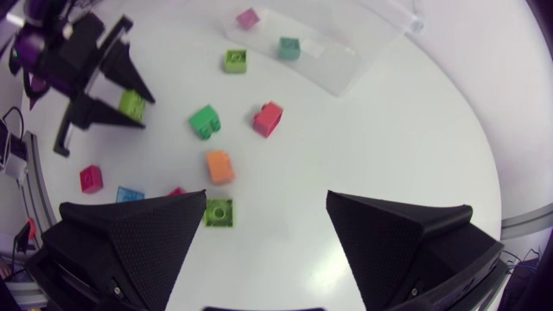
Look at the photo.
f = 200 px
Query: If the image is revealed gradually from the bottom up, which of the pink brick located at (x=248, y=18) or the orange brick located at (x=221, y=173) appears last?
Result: The pink brick.
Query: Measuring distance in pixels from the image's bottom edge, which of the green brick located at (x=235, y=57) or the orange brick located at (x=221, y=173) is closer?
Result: The orange brick.
